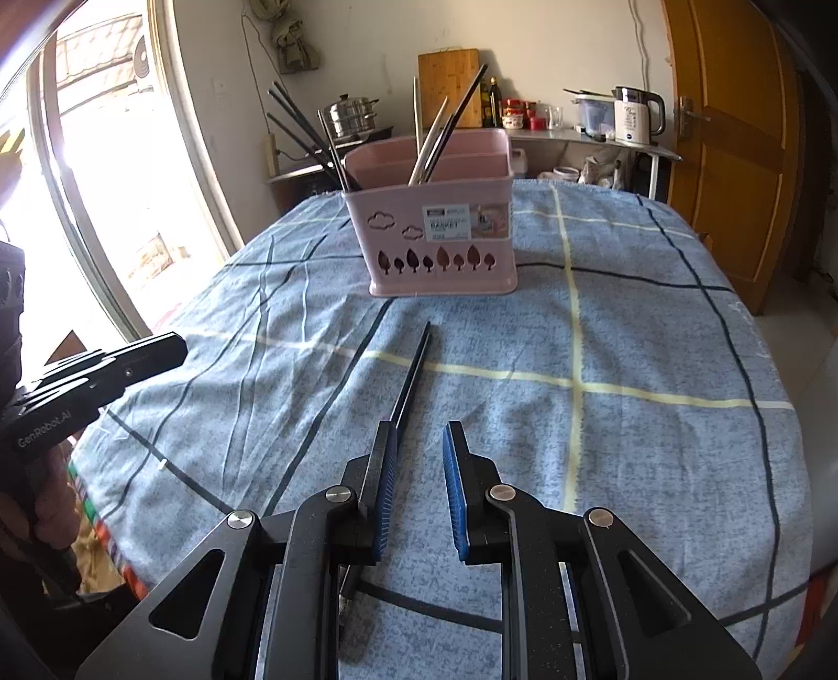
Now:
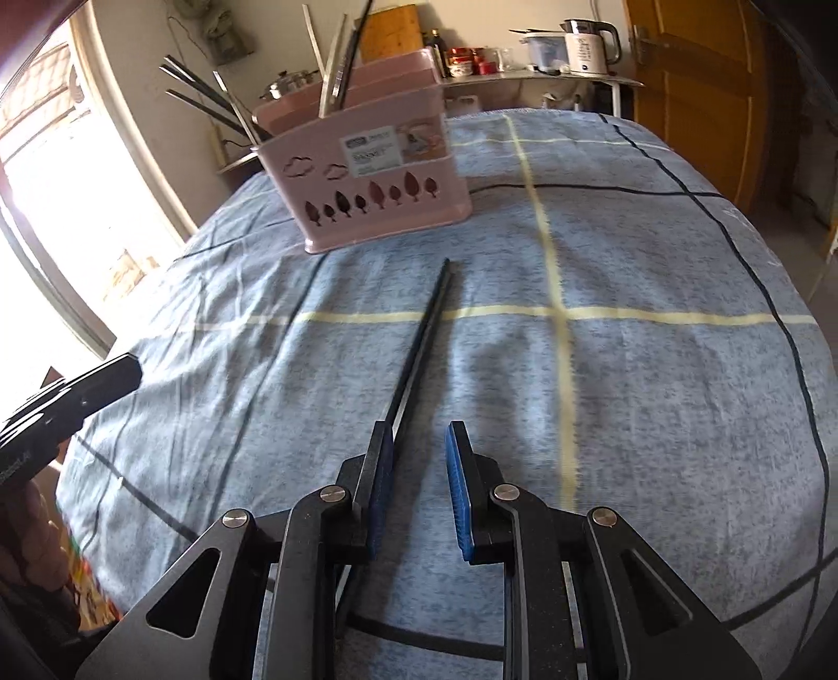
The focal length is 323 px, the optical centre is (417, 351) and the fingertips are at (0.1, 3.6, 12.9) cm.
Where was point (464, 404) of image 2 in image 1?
[500, 445]
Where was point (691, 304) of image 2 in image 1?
[680, 388]
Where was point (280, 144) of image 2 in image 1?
[369, 197]
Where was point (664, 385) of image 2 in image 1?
[648, 448]
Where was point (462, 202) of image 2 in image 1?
[510, 275]
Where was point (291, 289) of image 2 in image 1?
[357, 325]
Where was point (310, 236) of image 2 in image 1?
[377, 280]
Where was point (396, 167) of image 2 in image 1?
[464, 239]
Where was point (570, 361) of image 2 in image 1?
[580, 423]
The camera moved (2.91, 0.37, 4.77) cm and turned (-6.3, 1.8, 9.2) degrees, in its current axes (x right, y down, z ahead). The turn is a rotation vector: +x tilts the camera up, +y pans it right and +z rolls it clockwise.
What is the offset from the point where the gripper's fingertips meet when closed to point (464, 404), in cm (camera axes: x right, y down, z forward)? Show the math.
Same point in image 1: (500, 445)
Lens distortion: too large to triangulate
Estimated depth ≈ 14.1 cm
Right of the camera = (x - centre x) * depth / focal length = (464 - 417) * 14.1 / 323 = 2.1 cm
Down from the camera = (y - centre y) * depth / focal length = (404 - 351) * 14.1 / 323 = 2.3 cm
Offset = (right, down, depth) - fingertips = (2.1, 2.3, 14.1) - (0.1, 3.6, 12.9) = (2.0, -1.3, 1.2) cm
Would the fingertips close on that exact spot? maybe
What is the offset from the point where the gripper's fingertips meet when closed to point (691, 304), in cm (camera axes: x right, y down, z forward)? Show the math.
Same point in image 1: (680, 388)
Lens distortion: too large to triangulate
Estimated depth ≈ 13.3 cm
Right of the camera ≈ 15.6 cm
Down from the camera ≈ -2.7 cm
Offset = (right, down, depth) - fingertips = (15.6, -2.7, 13.3) - (0.1, 3.6, 12.9) = (15.5, -6.3, 0.4) cm
Would the fingertips close on that exact spot? no
